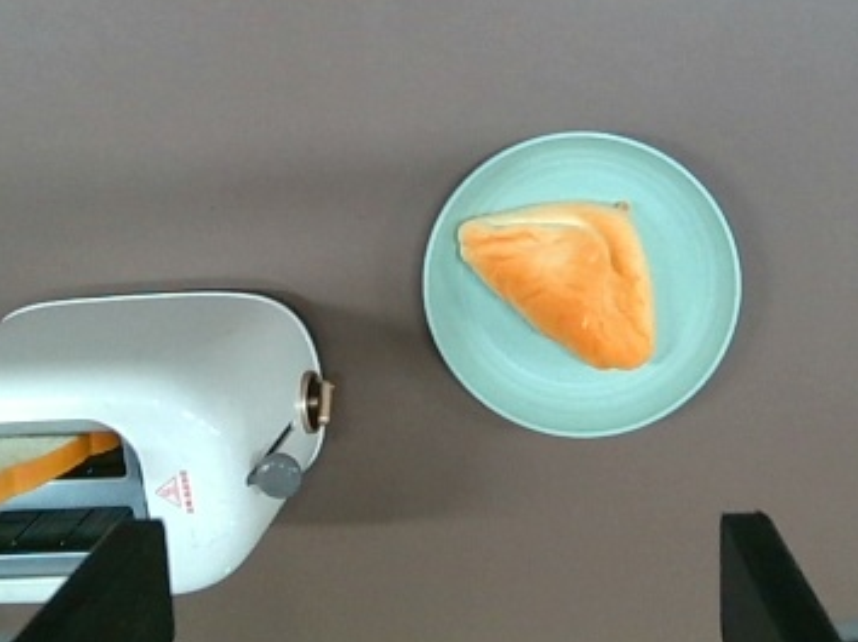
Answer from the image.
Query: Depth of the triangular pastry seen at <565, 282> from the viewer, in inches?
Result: The depth is 22.3 in.
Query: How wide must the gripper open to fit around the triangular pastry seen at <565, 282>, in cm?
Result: Best guess: 9.3 cm.
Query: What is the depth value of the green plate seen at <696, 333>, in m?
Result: I'd say 0.601 m.
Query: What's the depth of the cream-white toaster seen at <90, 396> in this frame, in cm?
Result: The cream-white toaster seen at <90, 396> sits about 48.0 cm away.
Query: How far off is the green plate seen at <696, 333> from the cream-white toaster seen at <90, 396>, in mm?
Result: About 358 mm apart.
